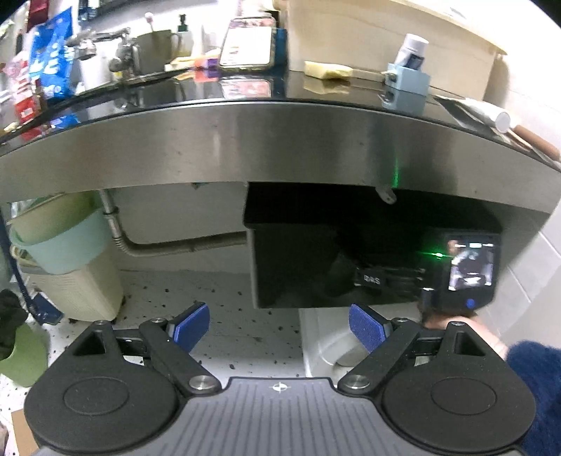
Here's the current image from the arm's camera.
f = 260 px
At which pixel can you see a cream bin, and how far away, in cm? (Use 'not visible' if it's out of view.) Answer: (77, 291), 61.3 cm
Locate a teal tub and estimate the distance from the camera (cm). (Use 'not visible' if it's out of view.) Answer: (60, 239), 44.1 cm
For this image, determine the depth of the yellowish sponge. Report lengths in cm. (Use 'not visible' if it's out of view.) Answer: It's roughly 26.2 cm from the lens.
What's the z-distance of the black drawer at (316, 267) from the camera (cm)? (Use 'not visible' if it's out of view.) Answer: Approximately 38.9 cm.
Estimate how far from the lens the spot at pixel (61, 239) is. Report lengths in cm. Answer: 44.6 cm, roughly.
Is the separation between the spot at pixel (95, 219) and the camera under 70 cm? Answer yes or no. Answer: Yes.
